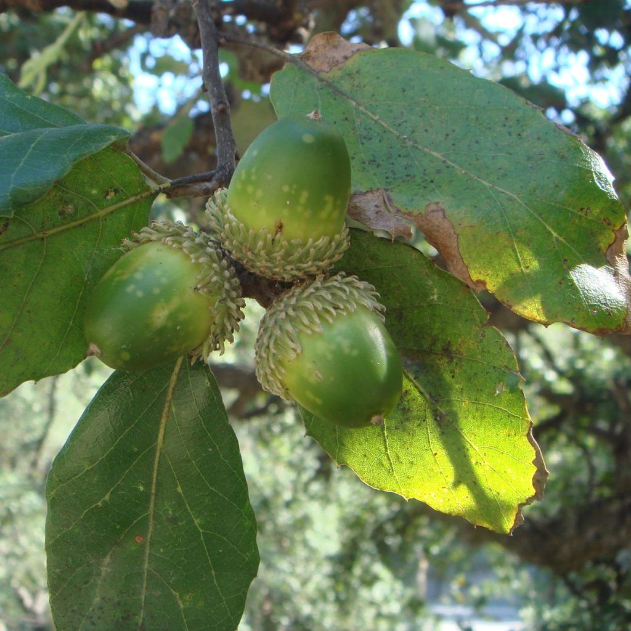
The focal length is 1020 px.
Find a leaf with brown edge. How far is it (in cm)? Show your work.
Position in the image: (442, 399)
Edge pixels: (386, 240), (484, 525)
Size in the image = √((484 − 386)² + (525 − 240)²) = 301 px
Physical size ≈ 5.1 cm
Depth = focal length × physical size / size in the image = 1020 × 5.1 / 301 = 17.3 cm
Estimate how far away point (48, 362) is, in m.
0.166
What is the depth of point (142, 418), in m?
0.184
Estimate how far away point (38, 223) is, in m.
0.163
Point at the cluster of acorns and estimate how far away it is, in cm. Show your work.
Position in the image: (276, 245)
Edge pixels: (117, 260), (382, 306)
Size in the image = √((382 − 117)² + (306 − 260)²) = 269 px
Physical size ≈ 4.1 cm
Depth = focal length × physical size / size in the image = 1020 × 4.1 / 269 = 15.5 cm
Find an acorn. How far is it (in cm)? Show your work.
Position in the image: (287, 200)
Edge pixels: (260, 274), (318, 114)
Size in the image = √((318 − 260)² + (274 − 114)²) = 170 px
Physical size ≈ 2.6 cm
Depth = focal length × physical size / size in the image = 1020 × 2.6 / 170 = 15.6 cm
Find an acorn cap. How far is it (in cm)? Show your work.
Position in the image: (272, 245)
Edge pixels: (211, 225), (332, 264)
Size in the image = √((332 − 211)² + (264 − 225)²) = 127 px
Physical size ≈ 2.0 cm
Depth = focal length × physical size / size in the image = 1020 × 2.0 / 127 = 16.1 cm
